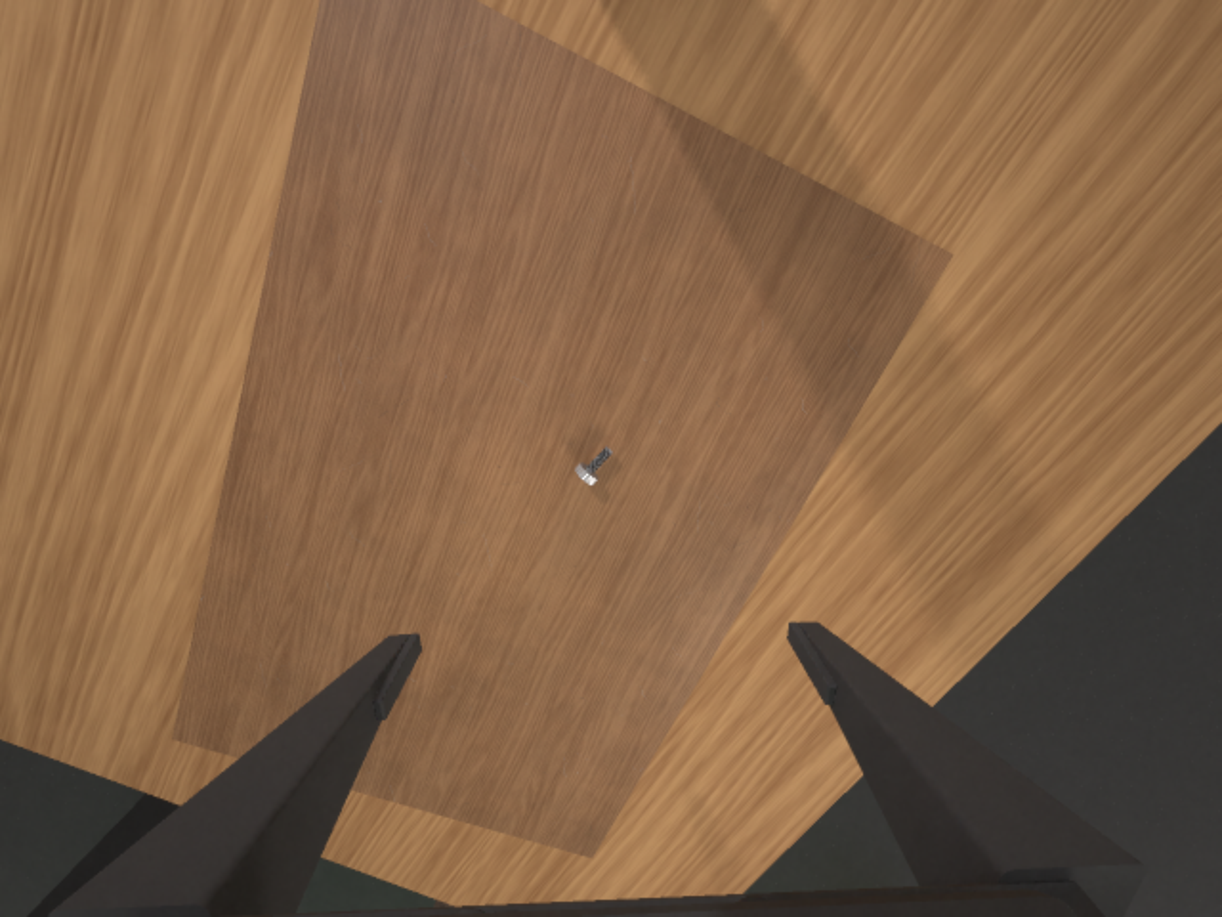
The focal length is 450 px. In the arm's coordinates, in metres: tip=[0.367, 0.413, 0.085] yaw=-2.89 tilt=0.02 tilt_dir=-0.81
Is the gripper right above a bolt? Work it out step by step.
Bolt: at (592, 467)
Spot straight below the gripper: (604, 467)
Offset right in the image ≈ -0.006 m
Offset up in the image ≈ 0.004 m
Image right, in the arm's axes = (cos(yaw), sin(yaw)) = (cos(-2.89), sin(-2.89)) = (-0.969, -0.249)
Image up, in the arm's axes = (-sin(yaw), cos(yaw)) = (0.249, -0.969)
Move = offset right × image right + offset up × image up = -0.006 × (-0.969, -0.249) + 0.004 × (0.249, -0.969) = (0.007, -0.002) m
Target = tip + move = (0.367, 0.413) + (0.007, -0.002) = (0.374, 0.411) m
Distance to move = √(0.007² + (-0.002)²) = 0.007 m
Lined up (within 0.02 m)? 0.007 < 0.02, so yes
